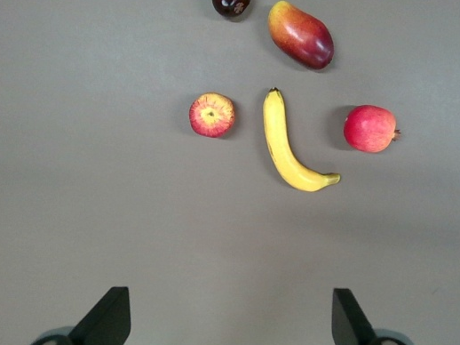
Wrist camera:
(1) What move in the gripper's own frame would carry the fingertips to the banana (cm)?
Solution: 9.5 centimetres to the right, then 2.2 centimetres up, then 41.2 centimetres forward.
